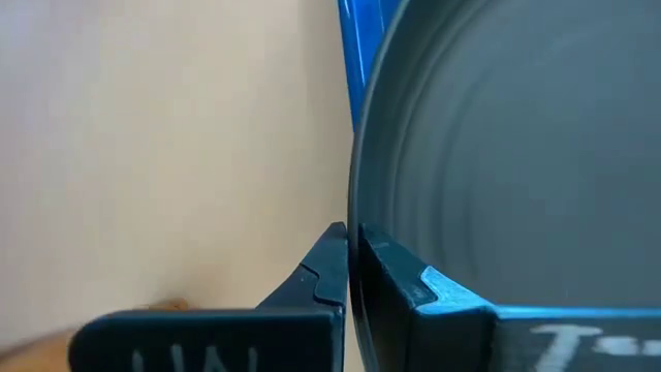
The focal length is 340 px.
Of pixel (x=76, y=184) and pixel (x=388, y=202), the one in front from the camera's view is pixel (x=388, y=202).
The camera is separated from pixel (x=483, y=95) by 12.4 cm.
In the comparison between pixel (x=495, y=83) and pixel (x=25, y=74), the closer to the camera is pixel (x=495, y=83).
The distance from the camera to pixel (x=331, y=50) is 20.9 cm.
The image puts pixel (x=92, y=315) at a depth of 26.3 cm.
